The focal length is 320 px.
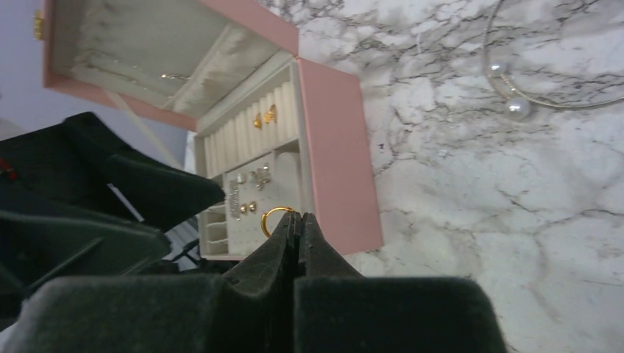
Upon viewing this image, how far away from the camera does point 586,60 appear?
0.623ft

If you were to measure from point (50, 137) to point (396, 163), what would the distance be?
261mm

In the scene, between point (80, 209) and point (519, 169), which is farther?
point (519, 169)

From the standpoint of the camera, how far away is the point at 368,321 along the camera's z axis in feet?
0.10

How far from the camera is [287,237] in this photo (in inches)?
4.20

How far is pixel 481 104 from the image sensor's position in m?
0.23

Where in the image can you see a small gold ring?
[269,218]

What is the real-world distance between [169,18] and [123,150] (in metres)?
0.12

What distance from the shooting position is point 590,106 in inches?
7.32

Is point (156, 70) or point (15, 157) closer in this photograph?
point (15, 157)

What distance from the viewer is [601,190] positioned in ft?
0.60

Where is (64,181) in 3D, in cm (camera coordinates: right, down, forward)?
(-15.9, 0.2, 20.1)

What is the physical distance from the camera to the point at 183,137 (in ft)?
2.41

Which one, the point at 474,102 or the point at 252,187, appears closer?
the point at 474,102

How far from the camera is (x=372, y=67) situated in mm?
311

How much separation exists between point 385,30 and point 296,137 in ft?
0.45

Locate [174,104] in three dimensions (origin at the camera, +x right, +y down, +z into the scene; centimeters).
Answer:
(-17.1, -9.1, 39.1)

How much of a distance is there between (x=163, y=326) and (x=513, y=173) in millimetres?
243
